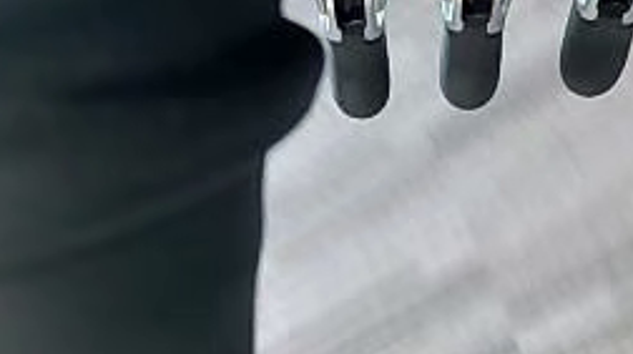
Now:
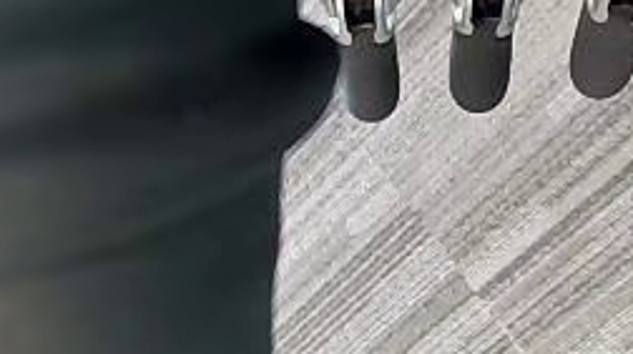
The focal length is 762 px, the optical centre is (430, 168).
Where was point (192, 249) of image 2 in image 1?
on the gripper
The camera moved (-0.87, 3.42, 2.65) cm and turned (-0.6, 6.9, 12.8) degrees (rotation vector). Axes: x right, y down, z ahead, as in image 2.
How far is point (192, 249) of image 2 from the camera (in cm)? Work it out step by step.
Match in image 1: it moves with the camera, so can't triangulate
Depth by eye ≈ 6.6 cm
